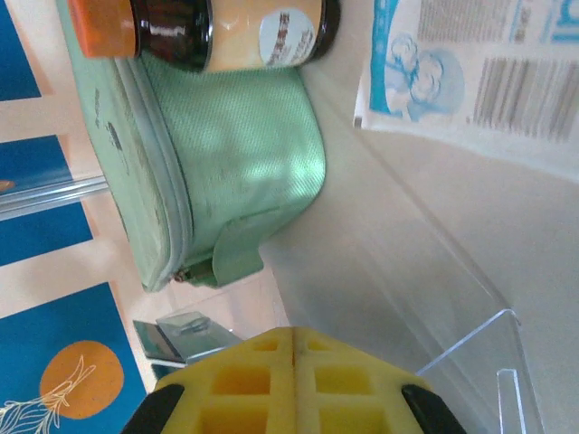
Compare the depth of the mint-green zip case at (226, 154) and the white-and-blue packet at (479, 63). Which is farther?
=> the mint-green zip case
How long would a straight line from the orange cap at (105, 26) to the mint-green zip case at (226, 154) be?
=> roughly 65 mm
The orange cap at (105, 26) — depth?
=> roughly 114 mm
